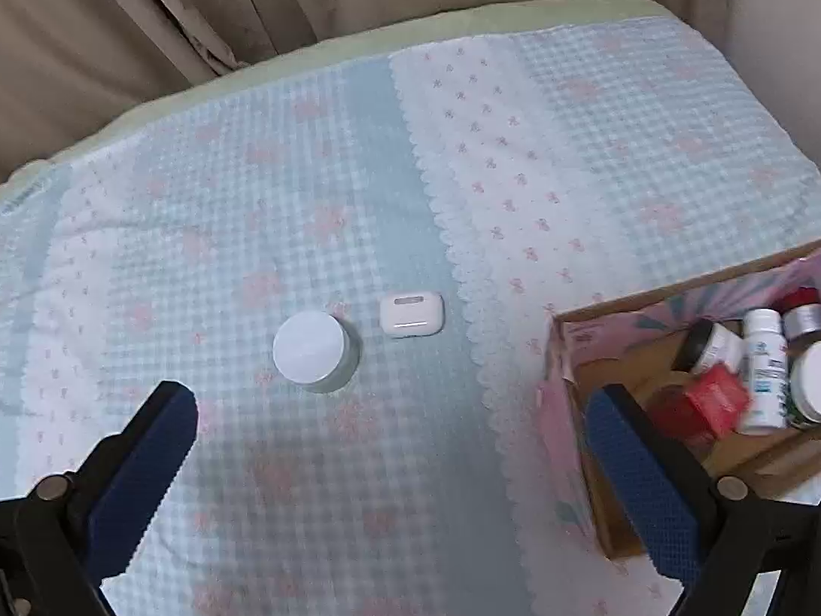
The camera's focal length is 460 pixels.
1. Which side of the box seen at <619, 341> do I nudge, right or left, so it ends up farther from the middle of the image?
Left.
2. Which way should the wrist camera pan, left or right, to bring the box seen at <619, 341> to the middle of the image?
Right.
